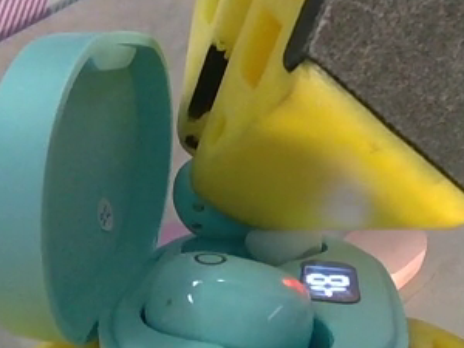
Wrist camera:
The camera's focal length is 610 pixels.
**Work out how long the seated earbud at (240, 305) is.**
~0.021 m.

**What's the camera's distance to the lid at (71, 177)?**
~0.079 m.

